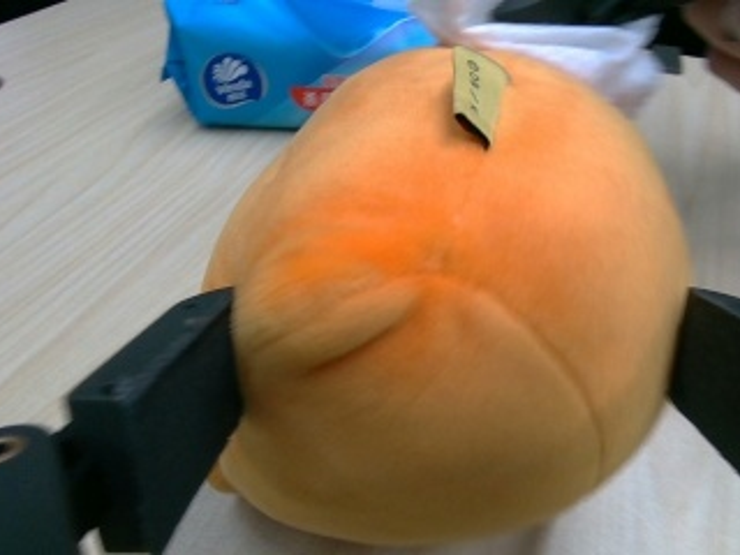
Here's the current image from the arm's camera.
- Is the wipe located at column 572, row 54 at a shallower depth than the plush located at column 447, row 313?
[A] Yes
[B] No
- B
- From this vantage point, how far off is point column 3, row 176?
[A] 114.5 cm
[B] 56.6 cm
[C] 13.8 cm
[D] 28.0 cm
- D
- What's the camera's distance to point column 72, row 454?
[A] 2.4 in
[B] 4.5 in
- A
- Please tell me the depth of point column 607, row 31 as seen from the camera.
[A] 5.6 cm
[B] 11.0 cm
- B
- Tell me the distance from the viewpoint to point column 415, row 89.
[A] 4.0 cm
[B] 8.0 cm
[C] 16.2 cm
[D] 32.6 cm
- B
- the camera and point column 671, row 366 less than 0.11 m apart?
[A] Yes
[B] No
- A
